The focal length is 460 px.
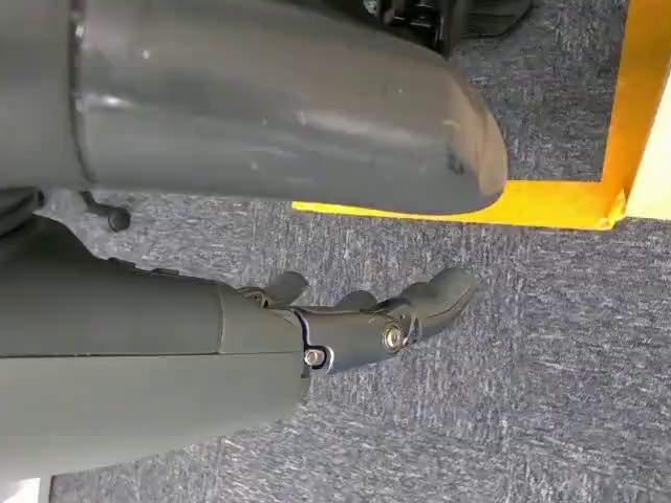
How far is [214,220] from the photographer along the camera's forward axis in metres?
0.884

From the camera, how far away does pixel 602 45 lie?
0.557 meters

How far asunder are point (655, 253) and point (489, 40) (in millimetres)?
359

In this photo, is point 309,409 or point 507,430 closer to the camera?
point 507,430

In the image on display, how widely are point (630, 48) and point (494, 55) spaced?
0.166 m

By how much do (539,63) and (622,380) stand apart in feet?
1.377

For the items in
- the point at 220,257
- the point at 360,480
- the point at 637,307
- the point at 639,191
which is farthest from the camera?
the point at 220,257

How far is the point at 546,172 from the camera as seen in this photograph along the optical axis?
0.584 meters

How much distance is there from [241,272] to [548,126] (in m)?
0.559

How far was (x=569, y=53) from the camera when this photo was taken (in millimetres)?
575

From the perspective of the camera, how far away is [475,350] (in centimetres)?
62.0

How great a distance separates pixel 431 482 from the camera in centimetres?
64.0

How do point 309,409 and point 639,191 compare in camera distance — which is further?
point 309,409

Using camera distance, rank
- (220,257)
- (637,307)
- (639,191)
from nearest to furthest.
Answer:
(639,191) → (637,307) → (220,257)

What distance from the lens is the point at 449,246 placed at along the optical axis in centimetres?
64.8

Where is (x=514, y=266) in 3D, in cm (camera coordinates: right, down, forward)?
(24.0, 2.0, 60.0)

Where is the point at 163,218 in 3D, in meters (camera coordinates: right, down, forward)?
(-0.358, -0.069, 0.957)

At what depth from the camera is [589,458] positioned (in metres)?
0.543

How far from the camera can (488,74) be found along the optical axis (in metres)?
0.629

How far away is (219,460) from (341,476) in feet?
0.855

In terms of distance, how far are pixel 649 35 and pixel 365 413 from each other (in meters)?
0.634

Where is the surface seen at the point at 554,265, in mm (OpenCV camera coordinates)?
(283, 18, 575)

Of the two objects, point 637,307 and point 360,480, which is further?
point 360,480
